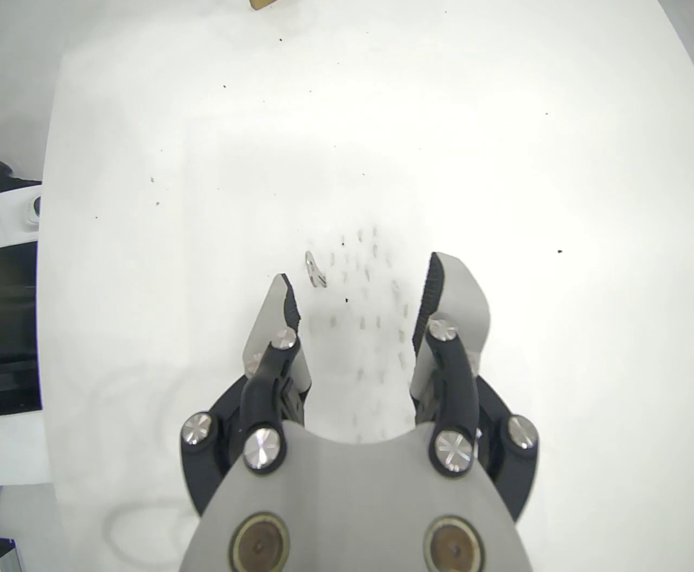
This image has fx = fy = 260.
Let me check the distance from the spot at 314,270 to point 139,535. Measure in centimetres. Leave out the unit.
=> 18.9
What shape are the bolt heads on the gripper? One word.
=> Round
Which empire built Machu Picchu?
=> The Inca Empire
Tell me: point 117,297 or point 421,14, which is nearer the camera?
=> point 117,297
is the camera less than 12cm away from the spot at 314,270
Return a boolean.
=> false
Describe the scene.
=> A two-fingered gripper reaches over a white surface marked with faint grey smudges and a few dark specks. A small, thin silvery item lies near the tip of the left finger. Dark and white equipment is partly visible at the left edge, and a bit of something tan shows at the top.
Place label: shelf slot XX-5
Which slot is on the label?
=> Slot XX-5
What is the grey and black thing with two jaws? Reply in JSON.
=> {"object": "robot gripper"}
